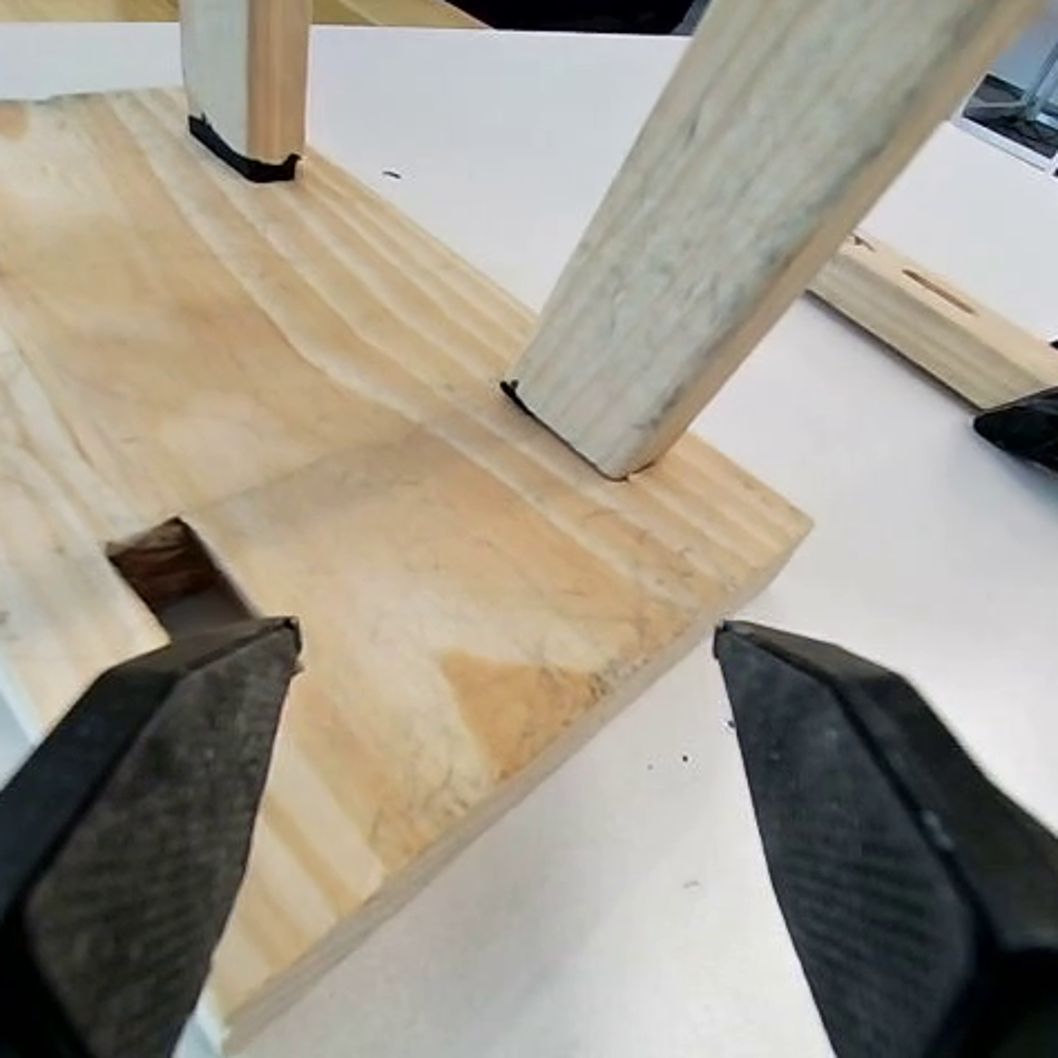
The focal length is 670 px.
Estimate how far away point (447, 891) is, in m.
0.114
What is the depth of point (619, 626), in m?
0.137
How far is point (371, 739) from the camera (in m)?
0.111
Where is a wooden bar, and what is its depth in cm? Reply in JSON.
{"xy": [809, 92], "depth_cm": 11.1}
